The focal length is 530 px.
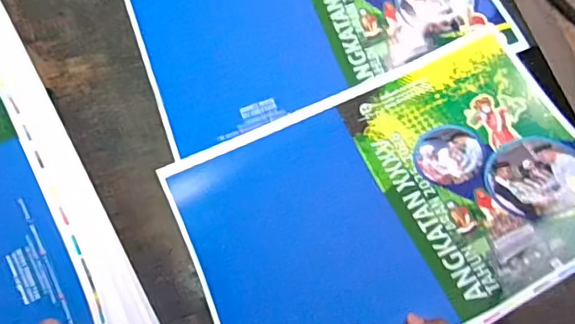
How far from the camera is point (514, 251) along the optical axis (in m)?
0.508

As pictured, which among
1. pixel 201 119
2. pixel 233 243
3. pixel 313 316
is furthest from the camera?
pixel 201 119

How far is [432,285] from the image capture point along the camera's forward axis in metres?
0.504

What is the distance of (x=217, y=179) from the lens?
2.069 ft

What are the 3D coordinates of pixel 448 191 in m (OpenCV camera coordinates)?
(0.179, 0.033, 0.568)

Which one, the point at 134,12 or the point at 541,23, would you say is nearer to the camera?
the point at 541,23

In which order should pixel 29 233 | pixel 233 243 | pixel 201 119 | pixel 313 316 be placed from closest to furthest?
pixel 29 233 → pixel 313 316 → pixel 233 243 → pixel 201 119

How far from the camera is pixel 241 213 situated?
24.09 inches

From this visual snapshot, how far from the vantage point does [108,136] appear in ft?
2.149

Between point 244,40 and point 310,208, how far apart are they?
0.244 meters

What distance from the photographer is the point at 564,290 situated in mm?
1286

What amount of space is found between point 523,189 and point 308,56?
12.09 inches

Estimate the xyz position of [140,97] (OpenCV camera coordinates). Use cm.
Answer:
(-17.8, -7.7, 67.2)

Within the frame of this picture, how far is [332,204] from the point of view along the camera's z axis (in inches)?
23.59

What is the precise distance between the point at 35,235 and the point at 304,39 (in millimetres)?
398

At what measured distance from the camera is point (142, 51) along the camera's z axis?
0.695m

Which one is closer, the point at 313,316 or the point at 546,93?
the point at 313,316

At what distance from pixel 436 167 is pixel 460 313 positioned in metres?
0.174

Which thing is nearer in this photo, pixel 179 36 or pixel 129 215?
pixel 129 215

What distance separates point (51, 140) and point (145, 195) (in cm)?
16.1

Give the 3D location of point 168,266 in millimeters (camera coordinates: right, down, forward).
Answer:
(-131, 117, 594)

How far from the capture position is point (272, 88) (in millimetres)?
667

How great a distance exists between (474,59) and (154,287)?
0.463 m
